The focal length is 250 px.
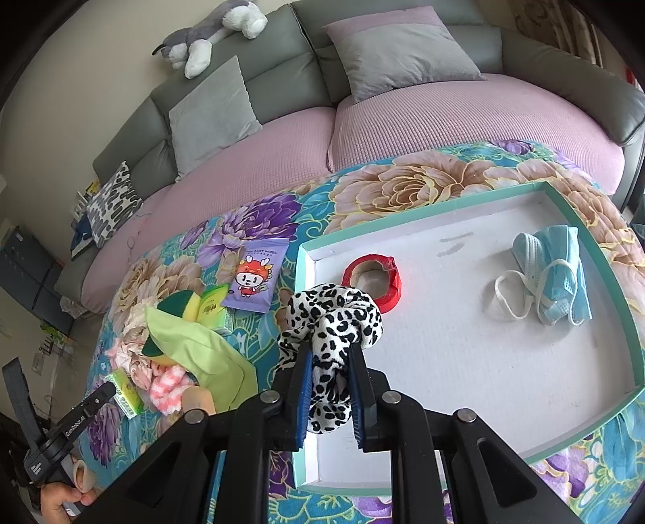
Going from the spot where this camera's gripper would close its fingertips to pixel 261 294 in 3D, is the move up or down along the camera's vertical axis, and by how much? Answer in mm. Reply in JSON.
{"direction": "up", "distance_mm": 26}

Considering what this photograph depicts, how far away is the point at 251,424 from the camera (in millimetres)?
63

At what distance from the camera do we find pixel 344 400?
0.11m

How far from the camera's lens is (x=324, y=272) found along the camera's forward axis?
26.3cm

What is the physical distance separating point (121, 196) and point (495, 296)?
146.8cm

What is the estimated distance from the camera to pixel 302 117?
660mm

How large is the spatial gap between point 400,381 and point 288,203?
0.29 m

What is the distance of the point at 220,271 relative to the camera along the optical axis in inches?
13.42

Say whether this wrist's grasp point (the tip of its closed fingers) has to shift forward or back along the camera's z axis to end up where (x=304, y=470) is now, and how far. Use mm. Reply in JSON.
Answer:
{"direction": "forward", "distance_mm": 19}

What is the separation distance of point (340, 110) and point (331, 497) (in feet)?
2.82

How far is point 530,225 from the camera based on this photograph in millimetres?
185

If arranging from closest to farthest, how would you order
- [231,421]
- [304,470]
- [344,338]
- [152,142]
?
1. [231,421]
2. [344,338]
3. [304,470]
4. [152,142]

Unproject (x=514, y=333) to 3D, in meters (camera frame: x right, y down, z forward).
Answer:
(0.147, 0.039, 0.152)

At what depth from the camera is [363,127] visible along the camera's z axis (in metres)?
0.44

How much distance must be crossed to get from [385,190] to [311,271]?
0.473ft

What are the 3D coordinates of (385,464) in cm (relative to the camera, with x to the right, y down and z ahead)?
(4.3, 13.4, 14.7)

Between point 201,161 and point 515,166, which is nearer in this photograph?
point 515,166

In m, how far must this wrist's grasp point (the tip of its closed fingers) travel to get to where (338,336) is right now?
0.02

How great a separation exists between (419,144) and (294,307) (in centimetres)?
37.5

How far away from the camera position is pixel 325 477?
156 millimetres

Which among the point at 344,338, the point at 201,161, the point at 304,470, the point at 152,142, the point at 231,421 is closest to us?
the point at 231,421

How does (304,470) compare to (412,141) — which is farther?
(412,141)

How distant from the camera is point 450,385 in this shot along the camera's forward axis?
0.517ft

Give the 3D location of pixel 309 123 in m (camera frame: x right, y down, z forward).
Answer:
(-0.050, -0.471, 0.613)

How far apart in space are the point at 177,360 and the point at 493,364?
0.993 ft

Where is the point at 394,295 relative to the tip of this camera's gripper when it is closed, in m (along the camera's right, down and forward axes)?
(0.054, -0.028, 0.071)
